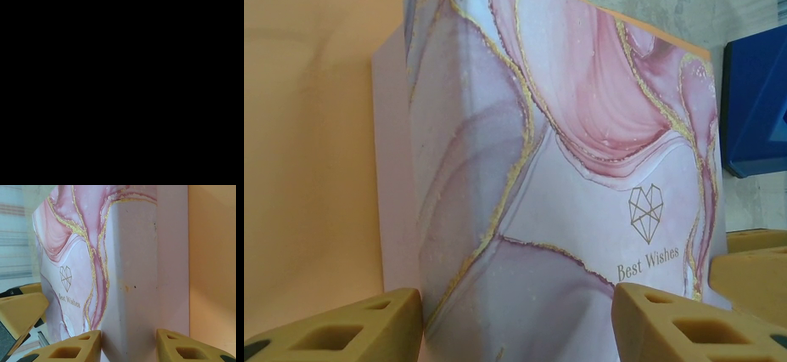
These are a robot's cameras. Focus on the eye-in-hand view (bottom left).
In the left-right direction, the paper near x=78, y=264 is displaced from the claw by 3.3 cm left.
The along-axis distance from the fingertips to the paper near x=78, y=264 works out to 2.9 cm.
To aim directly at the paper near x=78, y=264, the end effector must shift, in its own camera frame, up.
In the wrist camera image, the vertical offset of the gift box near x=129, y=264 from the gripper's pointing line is 4.6 cm up.
